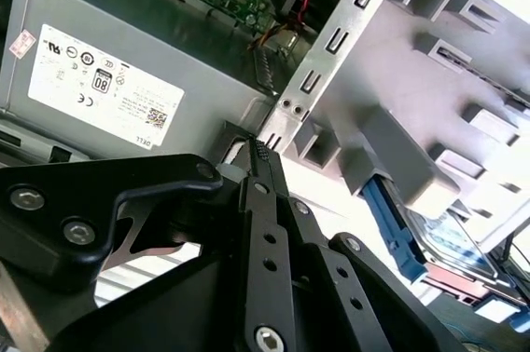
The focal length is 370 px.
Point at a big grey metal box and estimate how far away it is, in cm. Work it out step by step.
Position in the image: (129, 73)
Edge pixels: (5, 46), (269, 92)
Span in pixels = sqrt((269 - 5)**2 + (92 - 46)**2) = 268 px
Physical span ~ 14.0 cm
Distance from the camera = focal length * physical span / span in pixels = 370 * 14.0 / 268 = 19.3 cm
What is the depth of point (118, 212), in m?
0.089
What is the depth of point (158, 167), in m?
0.106
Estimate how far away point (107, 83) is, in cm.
19.8
